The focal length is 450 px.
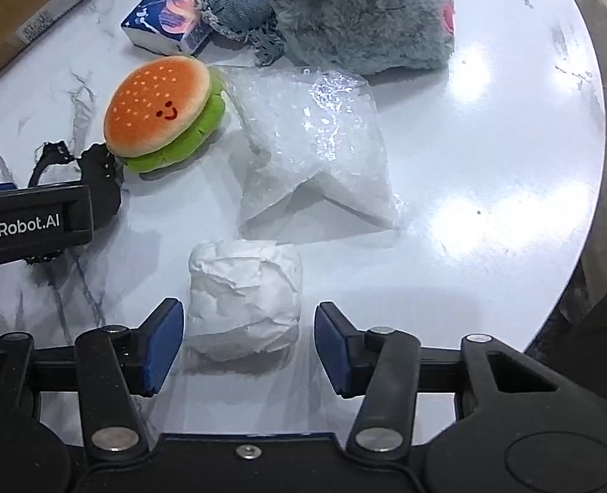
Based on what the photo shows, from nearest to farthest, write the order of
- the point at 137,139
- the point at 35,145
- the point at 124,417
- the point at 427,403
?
the point at 124,417 < the point at 427,403 < the point at 137,139 < the point at 35,145

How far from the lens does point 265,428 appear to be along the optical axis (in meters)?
0.170

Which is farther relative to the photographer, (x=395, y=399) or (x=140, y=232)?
(x=140, y=232)

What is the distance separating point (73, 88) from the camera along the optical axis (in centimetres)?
24.7

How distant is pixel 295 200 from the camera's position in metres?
0.199

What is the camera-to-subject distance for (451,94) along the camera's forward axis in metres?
0.206

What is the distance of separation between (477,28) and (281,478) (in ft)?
0.799

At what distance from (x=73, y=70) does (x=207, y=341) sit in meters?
0.220

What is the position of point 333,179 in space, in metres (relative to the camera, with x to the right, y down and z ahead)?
(0.011, -0.025, 0.168)

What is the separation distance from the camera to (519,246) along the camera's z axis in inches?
7.00

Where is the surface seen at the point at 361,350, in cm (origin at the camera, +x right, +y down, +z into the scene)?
(1.4, 2.5, 10.5)

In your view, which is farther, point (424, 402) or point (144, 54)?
point (144, 54)

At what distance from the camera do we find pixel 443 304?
0.577 ft

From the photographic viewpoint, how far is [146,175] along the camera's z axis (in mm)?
216

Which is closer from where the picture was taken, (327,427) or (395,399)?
(395,399)

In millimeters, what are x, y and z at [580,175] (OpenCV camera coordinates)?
(133, -30, 183)

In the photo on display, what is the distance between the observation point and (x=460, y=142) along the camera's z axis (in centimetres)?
19.7

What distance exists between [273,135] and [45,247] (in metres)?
0.095

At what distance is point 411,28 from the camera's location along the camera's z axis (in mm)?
174

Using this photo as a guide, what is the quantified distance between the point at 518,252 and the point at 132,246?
0.575ft

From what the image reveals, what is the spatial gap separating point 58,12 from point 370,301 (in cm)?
29.6

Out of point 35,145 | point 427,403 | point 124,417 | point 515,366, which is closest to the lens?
point 124,417

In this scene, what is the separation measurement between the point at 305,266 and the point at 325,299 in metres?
0.017
